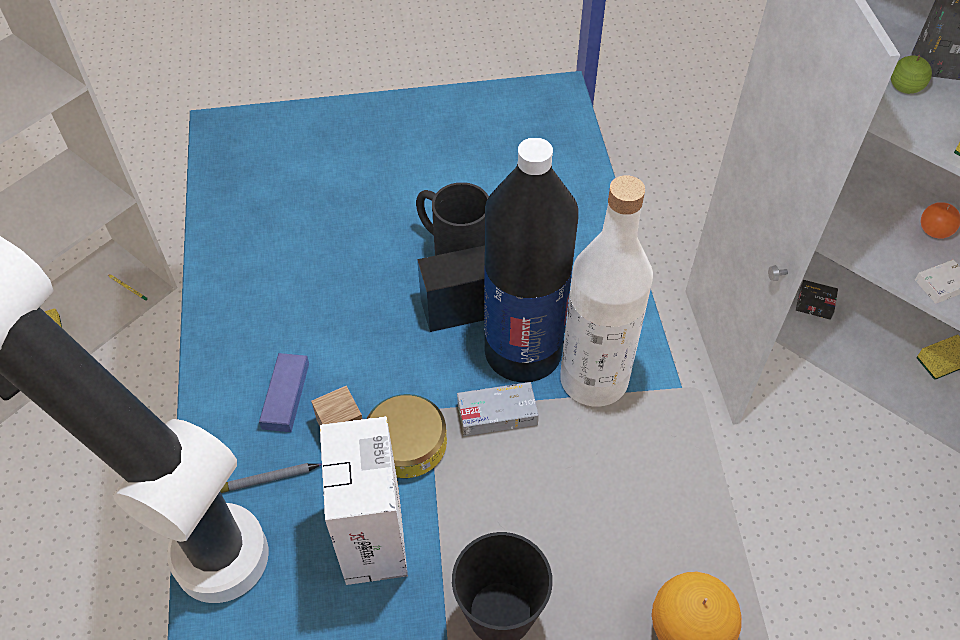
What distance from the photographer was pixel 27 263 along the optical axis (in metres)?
0.673

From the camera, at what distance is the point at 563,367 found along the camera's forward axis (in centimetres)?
103.0

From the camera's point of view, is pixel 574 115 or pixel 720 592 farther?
pixel 574 115

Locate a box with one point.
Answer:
(497, 409)

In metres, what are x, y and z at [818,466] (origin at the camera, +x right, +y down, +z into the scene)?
(0.692, 0.300, 1.960)

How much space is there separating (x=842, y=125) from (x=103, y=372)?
3.569 ft

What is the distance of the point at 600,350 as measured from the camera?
0.952 metres

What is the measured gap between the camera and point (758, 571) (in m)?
1.830

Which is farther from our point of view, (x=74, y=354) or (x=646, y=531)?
(x=646, y=531)

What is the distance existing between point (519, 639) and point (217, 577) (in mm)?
287

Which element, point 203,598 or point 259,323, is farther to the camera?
point 259,323

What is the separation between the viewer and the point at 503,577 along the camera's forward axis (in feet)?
2.997

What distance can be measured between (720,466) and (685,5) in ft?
7.136

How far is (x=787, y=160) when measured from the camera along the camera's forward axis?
1.581 m

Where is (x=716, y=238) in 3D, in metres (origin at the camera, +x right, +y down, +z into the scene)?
(0.486, -0.167, 1.967)

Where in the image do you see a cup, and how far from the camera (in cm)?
[501, 585], 91.9 cm

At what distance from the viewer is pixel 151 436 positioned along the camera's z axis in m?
0.754

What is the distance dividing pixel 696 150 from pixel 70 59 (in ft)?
4.965

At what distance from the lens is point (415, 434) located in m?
0.980
